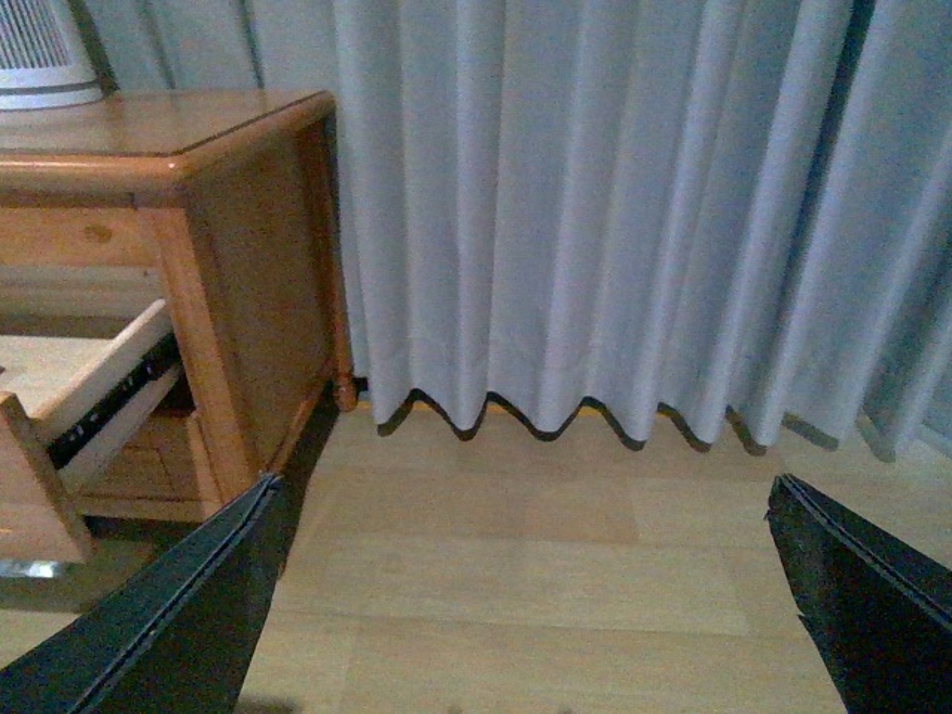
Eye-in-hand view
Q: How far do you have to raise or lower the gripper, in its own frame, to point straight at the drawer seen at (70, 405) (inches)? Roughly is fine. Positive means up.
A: -7
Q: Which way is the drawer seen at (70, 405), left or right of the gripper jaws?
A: left
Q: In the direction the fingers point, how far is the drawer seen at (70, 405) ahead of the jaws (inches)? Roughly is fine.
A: 11
